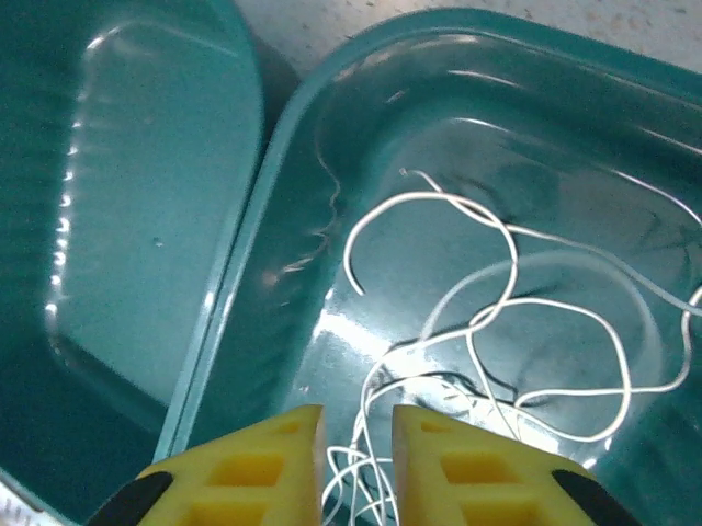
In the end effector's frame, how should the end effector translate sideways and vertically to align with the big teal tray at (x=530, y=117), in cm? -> right by 6.0 cm and up by 5.3 cm
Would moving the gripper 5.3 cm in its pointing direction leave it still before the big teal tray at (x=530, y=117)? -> yes
